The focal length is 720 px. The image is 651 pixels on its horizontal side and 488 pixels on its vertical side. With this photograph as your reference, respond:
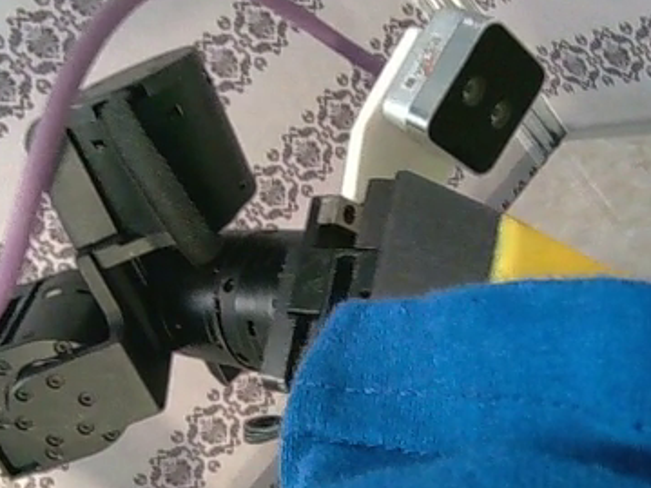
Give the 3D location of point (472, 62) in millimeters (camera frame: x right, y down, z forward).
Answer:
(46, -57, 229)

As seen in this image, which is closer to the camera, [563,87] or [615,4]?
[615,4]

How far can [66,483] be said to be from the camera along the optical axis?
723mm

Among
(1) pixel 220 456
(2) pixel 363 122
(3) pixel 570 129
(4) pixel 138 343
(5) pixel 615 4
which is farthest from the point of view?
(3) pixel 570 129

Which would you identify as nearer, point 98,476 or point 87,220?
point 87,220

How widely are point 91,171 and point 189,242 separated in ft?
0.136

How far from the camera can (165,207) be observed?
0.242 metres

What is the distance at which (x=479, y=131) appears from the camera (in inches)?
9.60

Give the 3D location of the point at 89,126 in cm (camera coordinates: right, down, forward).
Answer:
(-7.8, -3.9, 23.6)

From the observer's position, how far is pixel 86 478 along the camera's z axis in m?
0.731

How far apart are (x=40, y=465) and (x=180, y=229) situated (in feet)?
0.386

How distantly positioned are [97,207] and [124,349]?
52 millimetres

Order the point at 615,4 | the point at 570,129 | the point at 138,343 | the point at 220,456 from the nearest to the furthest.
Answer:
1. the point at 138,343
2. the point at 615,4
3. the point at 220,456
4. the point at 570,129

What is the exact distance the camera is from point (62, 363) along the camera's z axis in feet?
0.846

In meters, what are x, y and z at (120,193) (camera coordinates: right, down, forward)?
(-0.071, -0.018, 0.247)

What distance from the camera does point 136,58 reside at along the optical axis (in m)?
0.723

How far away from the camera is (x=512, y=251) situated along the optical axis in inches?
6.21

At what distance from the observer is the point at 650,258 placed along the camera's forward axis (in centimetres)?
60.6

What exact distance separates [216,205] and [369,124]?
0.063 m

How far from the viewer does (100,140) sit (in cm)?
24.0

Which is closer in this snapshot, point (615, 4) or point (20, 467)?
point (20, 467)

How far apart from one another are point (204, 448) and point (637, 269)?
482mm

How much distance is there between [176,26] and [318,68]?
16.1 cm
